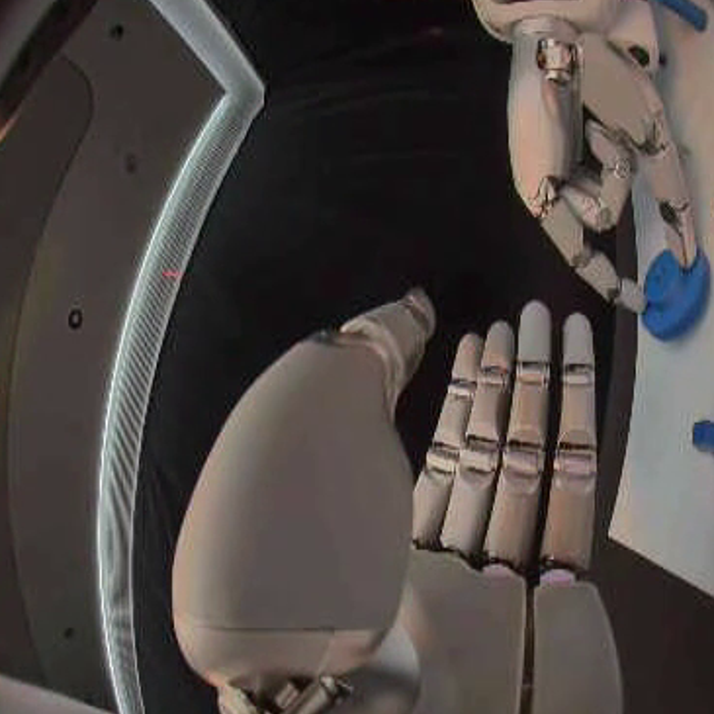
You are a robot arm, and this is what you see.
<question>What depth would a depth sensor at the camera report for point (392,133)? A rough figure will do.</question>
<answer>about 724 mm</answer>
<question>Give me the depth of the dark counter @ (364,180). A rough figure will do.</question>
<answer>about 709 mm</answer>
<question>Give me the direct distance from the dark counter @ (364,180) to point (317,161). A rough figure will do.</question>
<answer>about 267 mm</answer>
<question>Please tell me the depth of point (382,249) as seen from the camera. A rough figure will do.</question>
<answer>about 599 mm</answer>
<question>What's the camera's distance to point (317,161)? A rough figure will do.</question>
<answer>about 858 mm</answer>
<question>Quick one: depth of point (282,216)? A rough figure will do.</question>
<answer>about 854 mm</answer>
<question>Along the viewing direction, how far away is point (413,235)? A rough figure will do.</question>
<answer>about 600 mm</answer>
